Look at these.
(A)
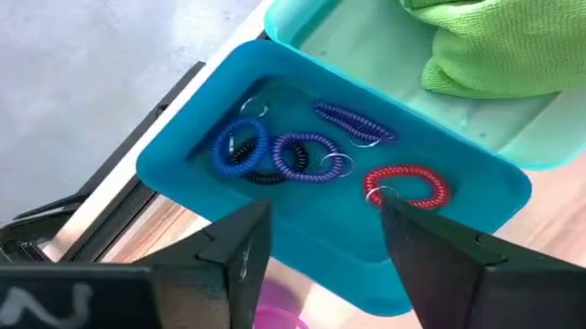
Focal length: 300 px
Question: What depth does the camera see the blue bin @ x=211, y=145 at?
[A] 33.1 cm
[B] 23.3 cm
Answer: [B] 23.3 cm

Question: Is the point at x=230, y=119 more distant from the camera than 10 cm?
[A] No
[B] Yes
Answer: [B] Yes

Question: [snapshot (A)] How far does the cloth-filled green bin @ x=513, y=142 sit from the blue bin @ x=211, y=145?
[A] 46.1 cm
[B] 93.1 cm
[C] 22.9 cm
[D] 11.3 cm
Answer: [C] 22.9 cm

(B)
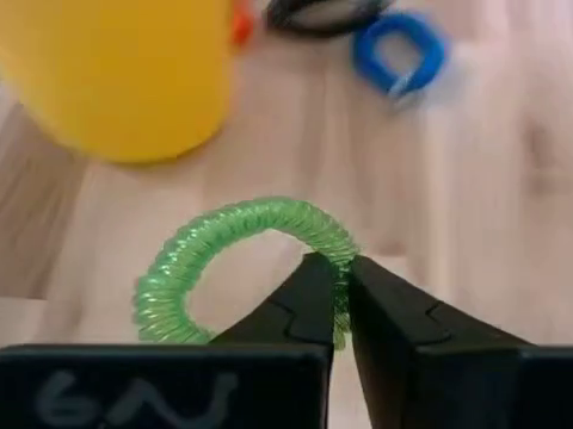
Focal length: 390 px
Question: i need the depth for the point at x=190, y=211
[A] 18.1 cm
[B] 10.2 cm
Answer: [A] 18.1 cm

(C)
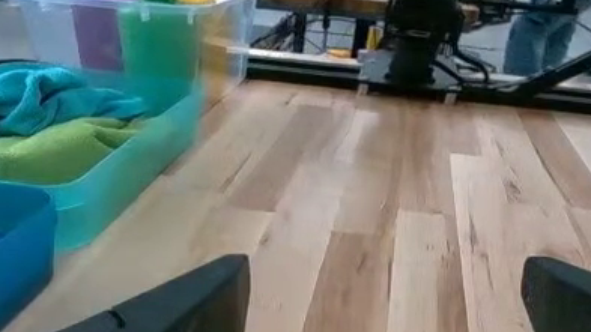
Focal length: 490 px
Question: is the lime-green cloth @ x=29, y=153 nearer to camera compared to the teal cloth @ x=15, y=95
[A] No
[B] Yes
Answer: [B] Yes

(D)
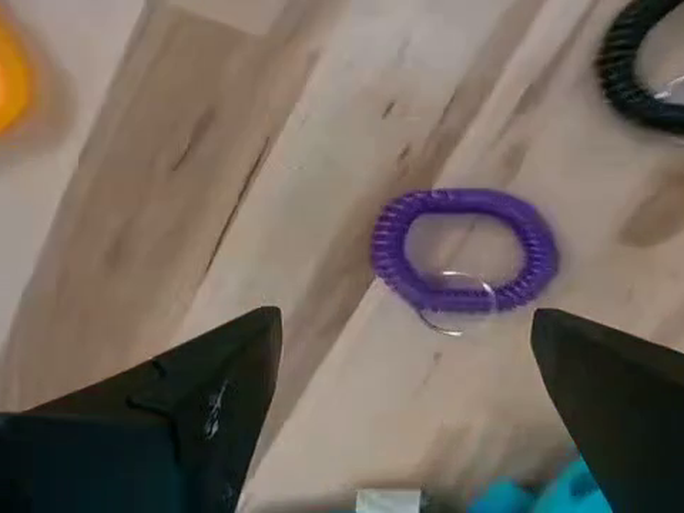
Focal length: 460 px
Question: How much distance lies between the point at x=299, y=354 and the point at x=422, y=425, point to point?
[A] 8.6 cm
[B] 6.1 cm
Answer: [B] 6.1 cm

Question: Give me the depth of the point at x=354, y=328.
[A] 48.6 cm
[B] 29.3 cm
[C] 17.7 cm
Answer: [C] 17.7 cm

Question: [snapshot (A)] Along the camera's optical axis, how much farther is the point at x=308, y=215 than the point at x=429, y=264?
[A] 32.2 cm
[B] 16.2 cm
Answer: [B] 16.2 cm

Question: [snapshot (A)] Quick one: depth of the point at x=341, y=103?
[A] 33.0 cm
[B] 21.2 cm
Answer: [B] 21.2 cm

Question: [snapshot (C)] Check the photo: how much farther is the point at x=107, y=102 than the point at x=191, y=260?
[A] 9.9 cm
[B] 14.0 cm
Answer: [B] 14.0 cm

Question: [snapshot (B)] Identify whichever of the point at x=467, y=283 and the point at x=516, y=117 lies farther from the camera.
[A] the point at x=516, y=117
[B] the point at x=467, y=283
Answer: [A] the point at x=516, y=117

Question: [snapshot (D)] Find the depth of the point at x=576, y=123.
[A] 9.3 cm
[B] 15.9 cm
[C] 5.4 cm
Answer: [B] 15.9 cm

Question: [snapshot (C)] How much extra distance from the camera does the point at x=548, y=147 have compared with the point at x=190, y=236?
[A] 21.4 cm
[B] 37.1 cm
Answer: [A] 21.4 cm

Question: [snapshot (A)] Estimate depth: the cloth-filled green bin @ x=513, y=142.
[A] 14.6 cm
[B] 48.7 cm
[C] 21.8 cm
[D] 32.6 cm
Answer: [C] 21.8 cm

